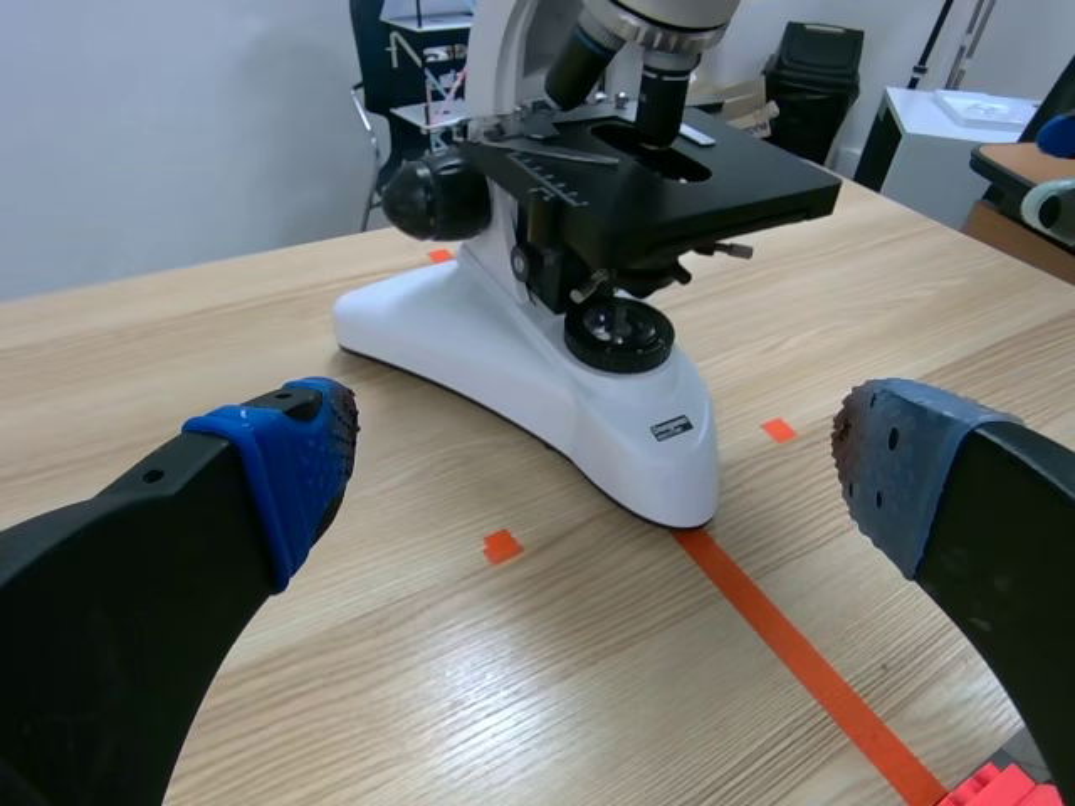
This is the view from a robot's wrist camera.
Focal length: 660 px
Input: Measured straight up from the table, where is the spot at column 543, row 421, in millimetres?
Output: 31 millimetres
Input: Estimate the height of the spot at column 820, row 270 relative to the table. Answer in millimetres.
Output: 0 millimetres
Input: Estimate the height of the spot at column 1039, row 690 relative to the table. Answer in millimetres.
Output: 224 millimetres
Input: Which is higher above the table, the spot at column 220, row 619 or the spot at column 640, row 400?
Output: the spot at column 220, row 619
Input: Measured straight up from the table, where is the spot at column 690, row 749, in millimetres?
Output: 0 millimetres
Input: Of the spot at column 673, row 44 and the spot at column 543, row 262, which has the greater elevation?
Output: the spot at column 673, row 44
